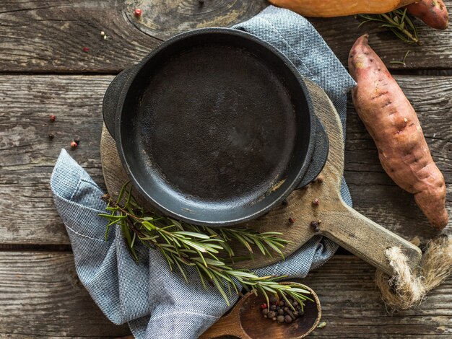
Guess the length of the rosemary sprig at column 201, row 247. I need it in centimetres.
approx. 19.4 cm

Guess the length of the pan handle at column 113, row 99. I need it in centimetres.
approx. 5.2 cm

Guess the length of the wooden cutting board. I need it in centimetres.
approx. 29.1 cm

